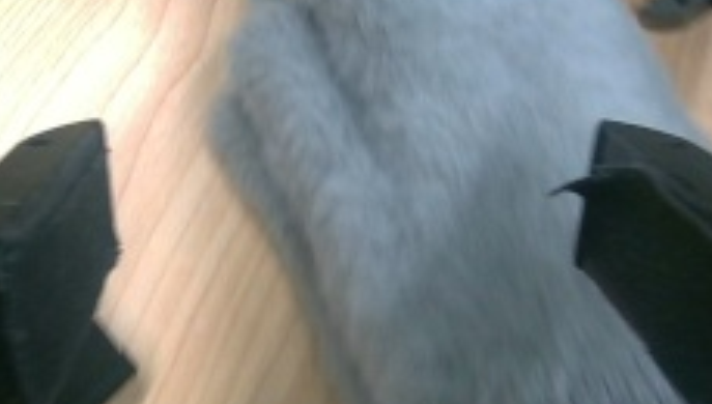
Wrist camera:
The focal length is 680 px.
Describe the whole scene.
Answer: A soft, fuzzy grey item lies on a light wooden surface and fills much of the view. Two black gripper fingers come in from the left and right edges. A small part of something dark shows in the top right corner.
What's the depth to the point at x=436, y=132 in centimeters? Number only.
Answer: 15.7
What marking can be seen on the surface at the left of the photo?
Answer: Wood grain lines
Identify whichever of point x=57, y=163 and point x=48, y=13 lies farther from the camera.
Answer: point x=48, y=13
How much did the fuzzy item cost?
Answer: Can't tell from the photo
How far does point x=293, y=138 lie from the point of view of this shot in centimeters? Number only.
Answer: 16.9
Say the depth of point x=287, y=362. I need it in centimeters. Number only.
Answer: 16.8
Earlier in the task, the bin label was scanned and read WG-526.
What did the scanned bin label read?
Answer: The bin label read WG-526.
